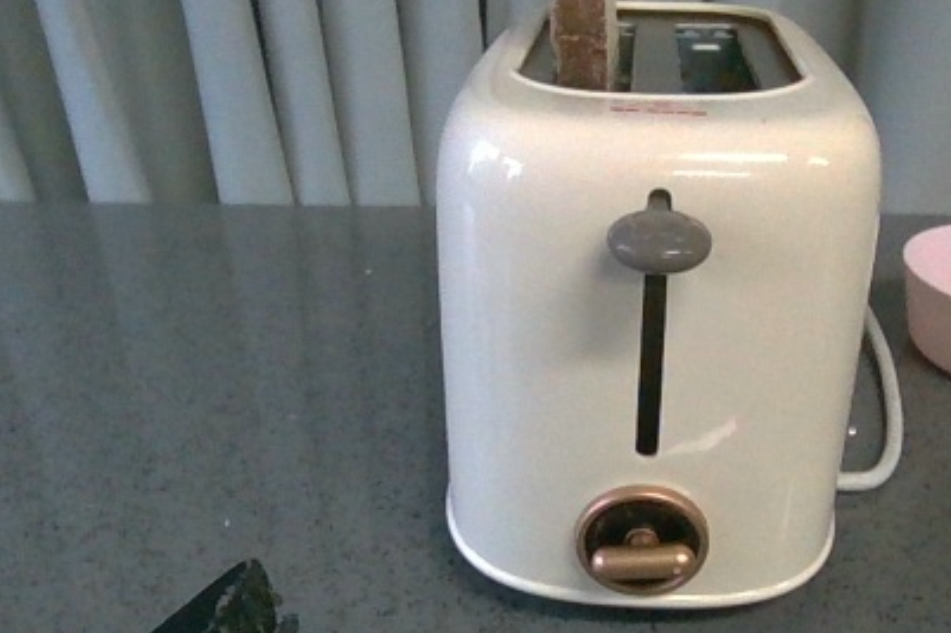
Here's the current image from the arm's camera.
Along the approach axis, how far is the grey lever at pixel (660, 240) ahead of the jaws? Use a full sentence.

Along where the gripper points, the separation between its tips and the grey lever at pixel (660, 240) is 4.7 inches.

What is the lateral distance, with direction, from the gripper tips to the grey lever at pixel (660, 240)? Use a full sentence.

The horizontal offset in the image from the tool tip to the grey lever at pixel (660, 240) is 0.5 inches to the right.

